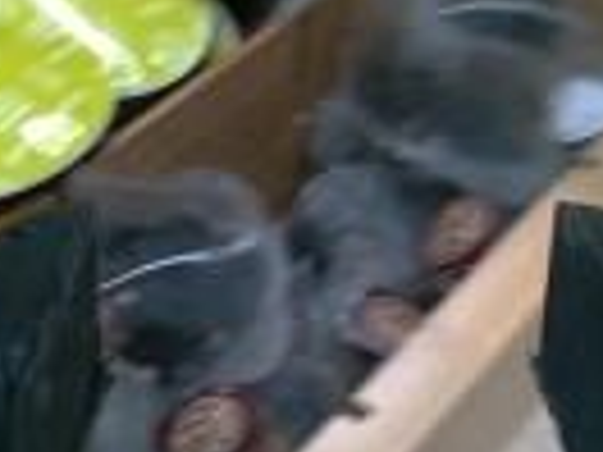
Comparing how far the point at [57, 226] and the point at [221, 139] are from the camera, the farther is the point at [221, 139].
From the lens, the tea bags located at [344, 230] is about 22.0 cm away.
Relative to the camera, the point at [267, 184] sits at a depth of 23.9 cm.
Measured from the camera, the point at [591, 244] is 9.1 cm away.
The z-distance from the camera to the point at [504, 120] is 20.4 cm.
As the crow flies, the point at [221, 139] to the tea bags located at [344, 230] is 3.4 cm.
